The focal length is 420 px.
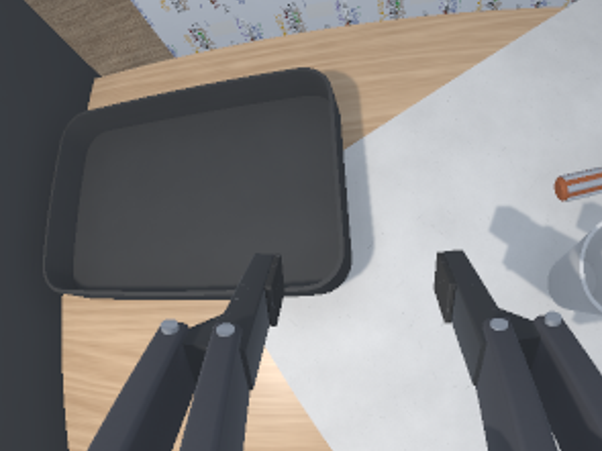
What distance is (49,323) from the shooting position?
1.330ft

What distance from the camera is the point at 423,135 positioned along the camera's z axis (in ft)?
1.230

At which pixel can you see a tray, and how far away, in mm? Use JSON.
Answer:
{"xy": [201, 192], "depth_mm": 413}

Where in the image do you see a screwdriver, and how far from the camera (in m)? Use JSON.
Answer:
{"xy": [590, 182], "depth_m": 0.301}

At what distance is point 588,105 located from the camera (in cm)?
33.8

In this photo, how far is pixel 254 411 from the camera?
0.354m

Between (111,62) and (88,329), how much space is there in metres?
1.440

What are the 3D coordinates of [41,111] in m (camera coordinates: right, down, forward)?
(-0.304, -0.118, 0.408)

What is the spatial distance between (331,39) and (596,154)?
30.7 centimetres

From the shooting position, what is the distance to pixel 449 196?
1.167 ft

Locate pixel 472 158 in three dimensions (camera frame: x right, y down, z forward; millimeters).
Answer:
(158, -60, 358)

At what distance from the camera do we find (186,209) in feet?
1.355

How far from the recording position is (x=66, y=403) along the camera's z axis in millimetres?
401

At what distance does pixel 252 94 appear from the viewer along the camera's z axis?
406 mm
